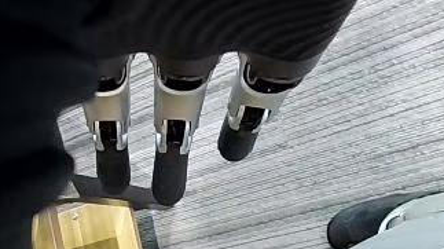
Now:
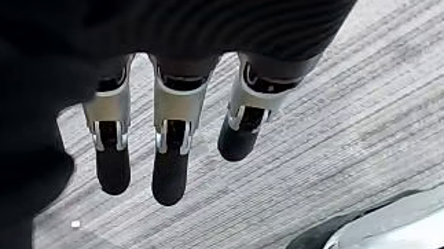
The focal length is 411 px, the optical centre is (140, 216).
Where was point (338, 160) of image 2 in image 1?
[414, 134]
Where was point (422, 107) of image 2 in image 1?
out of view
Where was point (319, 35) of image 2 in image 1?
on the gripper
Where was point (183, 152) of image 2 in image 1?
on the gripper
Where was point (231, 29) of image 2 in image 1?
on the gripper
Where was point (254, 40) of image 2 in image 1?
on the gripper
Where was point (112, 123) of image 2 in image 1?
on the gripper
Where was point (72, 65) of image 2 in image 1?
on the gripper
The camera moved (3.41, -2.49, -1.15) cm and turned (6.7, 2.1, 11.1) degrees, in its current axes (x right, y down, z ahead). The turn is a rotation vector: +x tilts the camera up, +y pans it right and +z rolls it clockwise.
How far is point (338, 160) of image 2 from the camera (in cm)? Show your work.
In image 1: (414, 134)
Lens distortion: small
With the camera's turn undone = (414, 134) rotated by (-6.7, -2.1, -11.1) degrees = (372, 137)
Parallax in x = 372 − 338 = 34 px
Pixels from centre = 372 − 140 = 232 px
Depth = (focal length × move right − pixels from centre × move ahead) / parallax = (411 × 3.41 − 232 × (-1.15)) / 34 = (1401.51 − (-266.8)) / 34 = 1668.31 / 34 = 49.1 cm
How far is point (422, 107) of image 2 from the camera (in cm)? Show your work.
In image 1: out of view, so can't triangulate
Estimated depth ≈ 45.8 cm
